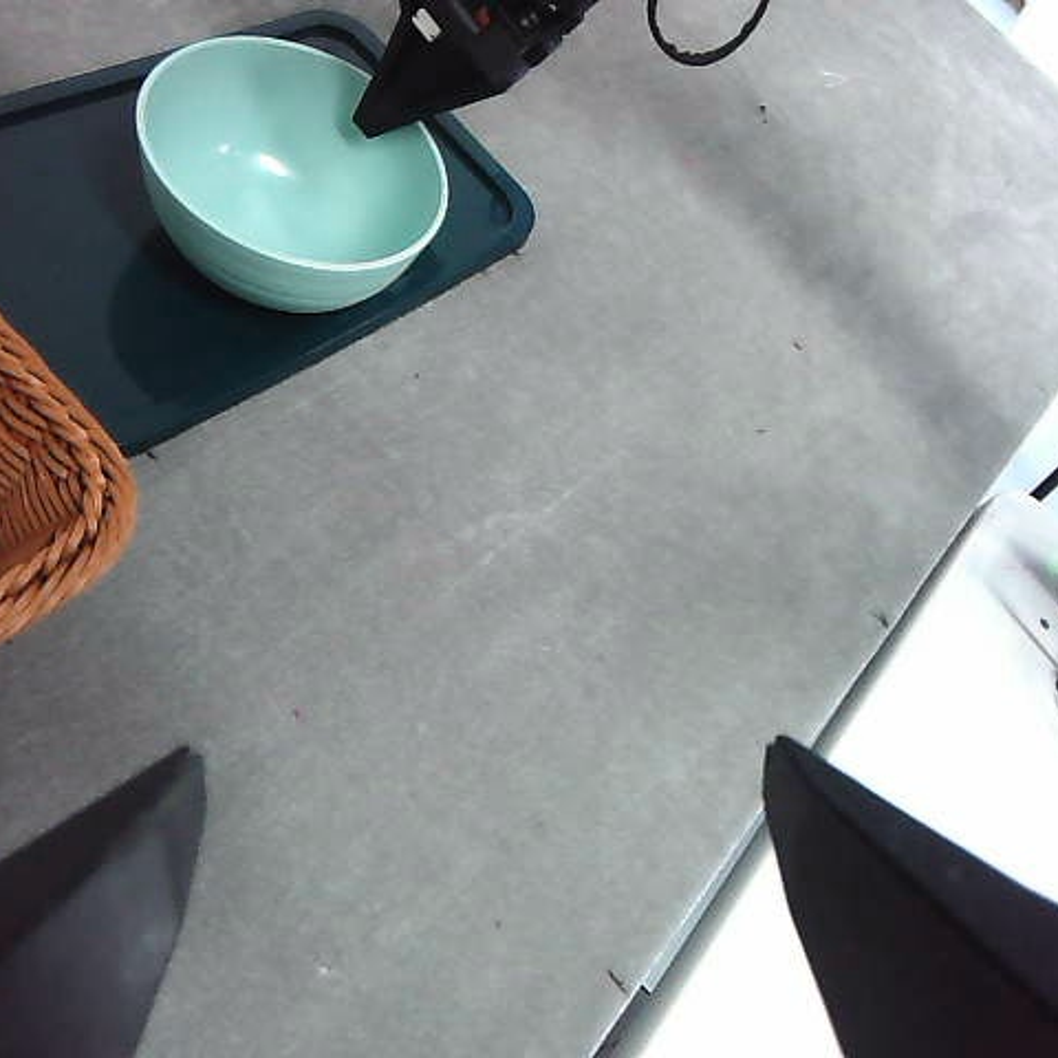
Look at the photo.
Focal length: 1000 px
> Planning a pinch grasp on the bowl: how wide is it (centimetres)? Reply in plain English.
The bowl has a width of 12.0 cm.
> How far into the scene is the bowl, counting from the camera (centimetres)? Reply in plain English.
The camera is separated from the bowl by 44.5 cm.
